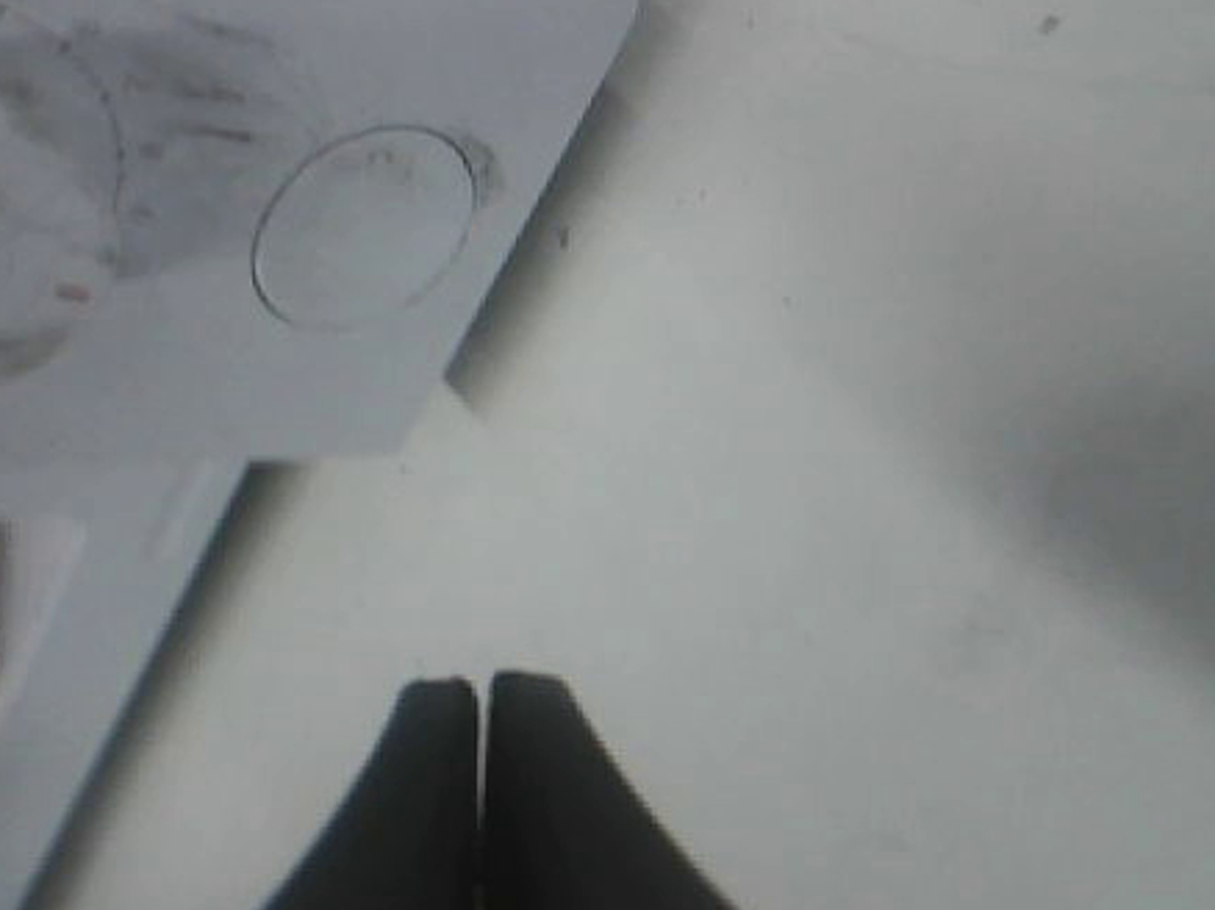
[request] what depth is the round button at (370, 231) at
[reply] 19.9 cm
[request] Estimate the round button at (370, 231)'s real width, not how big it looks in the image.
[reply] 3.5 cm
